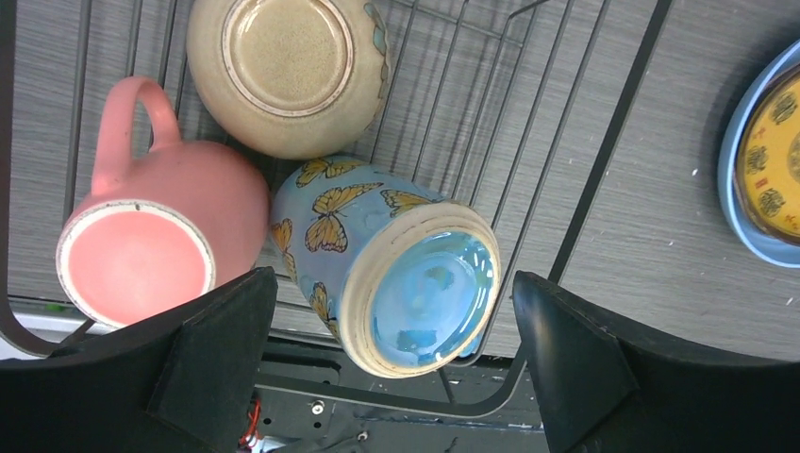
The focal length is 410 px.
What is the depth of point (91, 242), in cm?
15.3
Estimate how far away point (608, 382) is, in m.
0.080
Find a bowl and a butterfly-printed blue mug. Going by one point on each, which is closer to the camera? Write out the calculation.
Bowl: pixel (292, 71), depth: about 18.8 cm
Butterfly-printed blue mug: pixel (396, 274), depth: about 15.8 cm
Depths: 15.8 < 18.8
Closer: butterfly-printed blue mug
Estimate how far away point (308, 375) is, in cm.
32.3
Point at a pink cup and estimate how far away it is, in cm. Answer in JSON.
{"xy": [160, 236], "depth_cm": 15.7}
